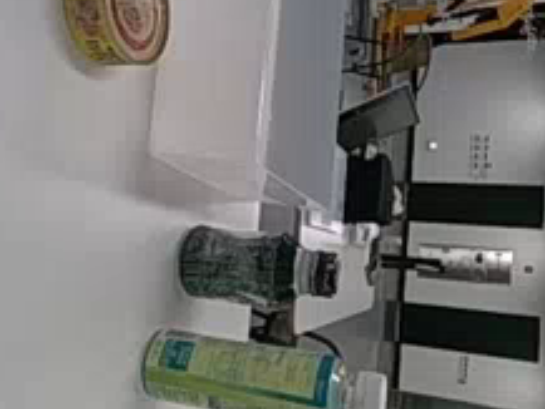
Q: In this image, is the spot at pixel (129, 249) over 30 inches away from the camera? (Y/N)
A: N
Q: checking depth order, the spot at pixel (307, 179) or the spot at pixel (51, 191) nearer the camera?
A: It's the spot at pixel (51, 191).
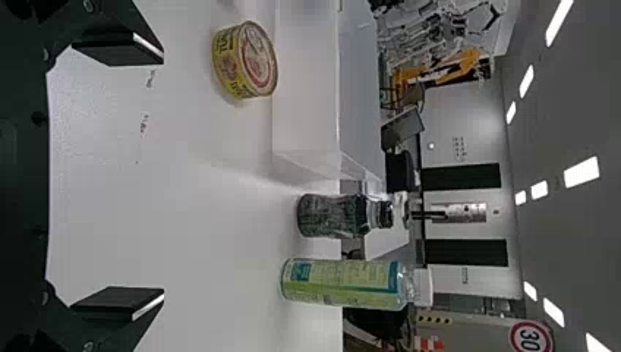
Q: In this image, is the spot at pixel (431, 106) over 600 inches away from the camera? (Y/N)
A: N
Q: checking depth order, the spot at pixel (245, 335) or the spot at pixel (437, 323) nearer the camera?
A: It's the spot at pixel (245, 335).
